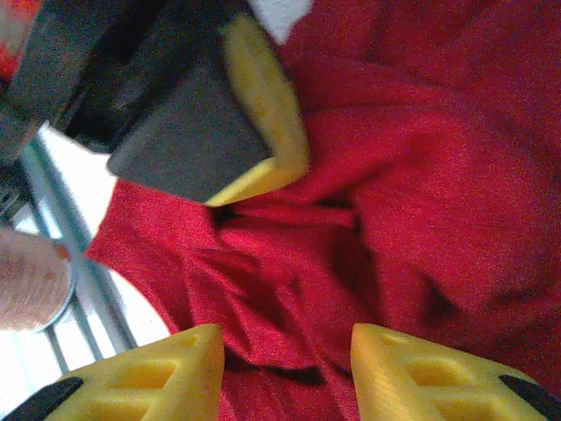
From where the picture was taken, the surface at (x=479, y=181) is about 0.11 m away.
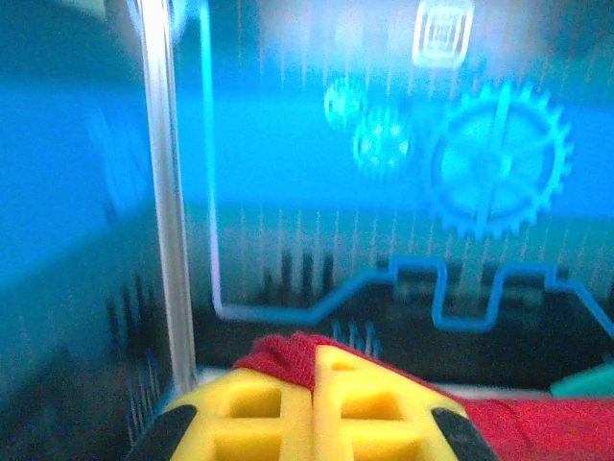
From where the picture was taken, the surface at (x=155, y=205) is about 0.69 m away.
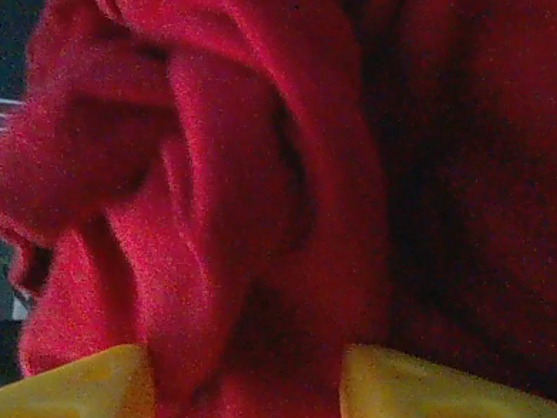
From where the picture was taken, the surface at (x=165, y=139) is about 0.09 m away.
